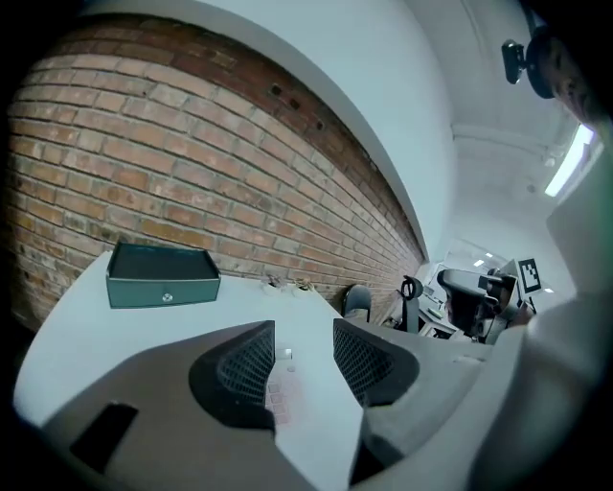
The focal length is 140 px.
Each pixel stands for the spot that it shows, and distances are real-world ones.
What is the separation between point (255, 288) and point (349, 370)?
1.577 ft

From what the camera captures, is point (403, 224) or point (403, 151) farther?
point (403, 224)

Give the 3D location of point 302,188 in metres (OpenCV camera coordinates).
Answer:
(-0.012, -0.221, 0.533)

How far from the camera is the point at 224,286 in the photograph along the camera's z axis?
1.420 feet

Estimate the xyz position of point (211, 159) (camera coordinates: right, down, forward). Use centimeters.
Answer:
(-27.3, -25.1, 34.0)

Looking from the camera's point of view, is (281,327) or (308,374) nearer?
(308,374)

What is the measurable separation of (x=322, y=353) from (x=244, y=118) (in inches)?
28.22

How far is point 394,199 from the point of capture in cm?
93.7

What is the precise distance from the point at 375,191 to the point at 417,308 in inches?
37.06

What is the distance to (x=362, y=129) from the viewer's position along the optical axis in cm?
44.9

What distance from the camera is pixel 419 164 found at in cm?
67.8

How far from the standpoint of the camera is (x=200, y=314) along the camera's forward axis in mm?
285

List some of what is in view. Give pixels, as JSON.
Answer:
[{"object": "calculator", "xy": [281, 395]}]

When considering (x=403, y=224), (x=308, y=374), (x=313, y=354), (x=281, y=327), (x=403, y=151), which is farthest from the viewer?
(x=403, y=224)

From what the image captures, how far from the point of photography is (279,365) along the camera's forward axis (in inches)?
10.03

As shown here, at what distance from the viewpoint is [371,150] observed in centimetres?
54.9

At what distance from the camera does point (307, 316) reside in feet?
1.580

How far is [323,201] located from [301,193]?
0.388ft
